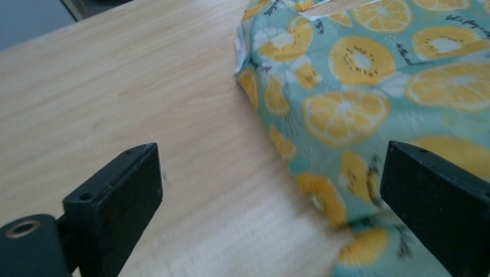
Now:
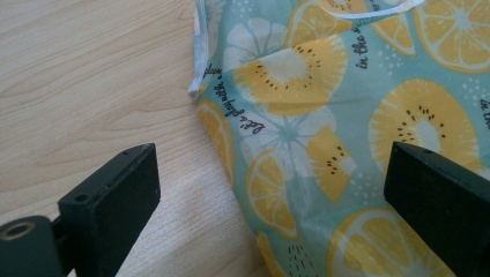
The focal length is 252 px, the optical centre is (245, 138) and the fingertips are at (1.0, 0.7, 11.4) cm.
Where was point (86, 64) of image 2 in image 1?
[168, 75]
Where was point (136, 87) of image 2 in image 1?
[198, 84]
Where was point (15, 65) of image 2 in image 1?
[129, 78]
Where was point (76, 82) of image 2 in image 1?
[163, 84]
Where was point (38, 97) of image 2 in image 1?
[142, 93]
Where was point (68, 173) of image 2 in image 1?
[160, 130]
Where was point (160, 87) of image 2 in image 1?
[212, 84]
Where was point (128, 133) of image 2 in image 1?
[193, 108]
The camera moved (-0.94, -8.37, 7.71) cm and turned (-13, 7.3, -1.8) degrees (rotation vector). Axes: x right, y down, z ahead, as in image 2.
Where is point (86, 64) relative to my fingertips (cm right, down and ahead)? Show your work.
Match in image 1: (168, 75)
Lens distortion: small
With the camera's turn undone = (168, 75) rotated by (13, -7.3, 1.8) degrees = (125, 1)
Disparity in y = 1 - 64 = -63 px
Pixels from centre = 1 - 138 = -137 px
Depth = (focal length · move down - pixels from centre · move ahead) / disparity = (252 · (-8.37) - (-137) · 7.71) / (-63) = (-2109.24 - (-1056.27)) / (-63) = -1052.97 / (-63) = 16.7 cm
Right of the camera ≈ -10.7 cm
Down from the camera ≈ -5.0 cm
From the fingertips = (right, down, depth) - fingertips = (-10.7, -5.0, 16.7) - (1.0, 0.7, 11.4) = (-11.7, -5.7, 5.3) cm
Is that point where the fingertips would close? no
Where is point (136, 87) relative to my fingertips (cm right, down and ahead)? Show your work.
Match in image 1: (198, 84)
Lens distortion: small
With the camera's turn undone = (198, 84) rotated by (13, -7.3, 1.8) degrees = (161, 15)
Disparity in y = 15 - 87 = -72 px
Pixels from centre = 15 - 138 = -123 px
Depth = (focal length · move down - pixels from centre · move ahead) / disparity = (252 · (-8.37) - (-123) · 7.71) / (-72) = (-2109.24 - (-948.33)) / (-72) = -1160.91 / (-72) = 16.1 cm
Right of the camera = (x - centre x) · depth / focal length = (136 - 245) · 16.1 / 252 = -7.0 cm
Down from the camera = (y - centre y) · depth / focal length = (87 - 138) · 16.1 / 252 = -3.3 cm
From the fingertips = (right, down, depth) - fingertips = (-7.0, -3.3, 16.1) - (1.0, 0.7, 11.4) = (-8.0, -4.0, 4.7) cm
Is that point where the fingertips would close? no
